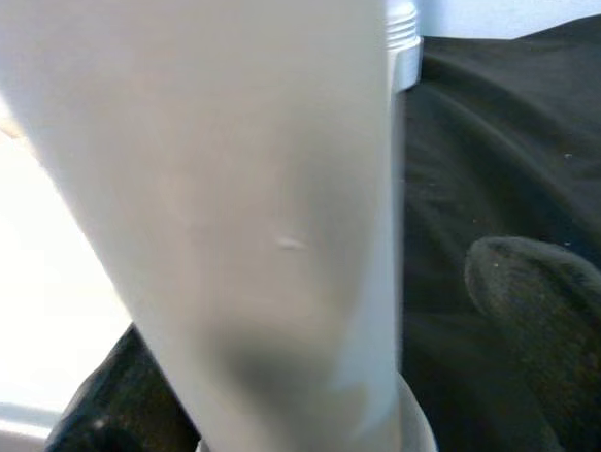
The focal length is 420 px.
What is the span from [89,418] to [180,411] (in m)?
0.01

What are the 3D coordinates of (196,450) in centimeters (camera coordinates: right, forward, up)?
(-1.6, 6.4, -3.4)

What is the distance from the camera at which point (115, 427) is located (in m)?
0.06

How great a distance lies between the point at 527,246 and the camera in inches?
3.05

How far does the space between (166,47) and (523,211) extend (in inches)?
8.71

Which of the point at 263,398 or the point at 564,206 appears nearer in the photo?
the point at 263,398

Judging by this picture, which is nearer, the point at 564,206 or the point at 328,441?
the point at 328,441

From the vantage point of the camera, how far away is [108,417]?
0.06m

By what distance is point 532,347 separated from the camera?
0.07 meters

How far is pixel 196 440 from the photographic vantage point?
6.0cm

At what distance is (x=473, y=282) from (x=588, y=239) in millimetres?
155

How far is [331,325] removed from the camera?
0.06m

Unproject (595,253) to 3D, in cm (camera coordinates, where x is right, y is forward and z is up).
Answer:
(13.9, 19.3, -1.3)

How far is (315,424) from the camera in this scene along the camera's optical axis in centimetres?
5.9

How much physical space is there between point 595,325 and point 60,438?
7.6cm

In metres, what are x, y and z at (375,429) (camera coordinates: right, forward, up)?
(0.012, 0.065, -0.032)

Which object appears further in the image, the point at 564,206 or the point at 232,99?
the point at 564,206

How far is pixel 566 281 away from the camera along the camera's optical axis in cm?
6.7

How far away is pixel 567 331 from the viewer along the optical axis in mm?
64
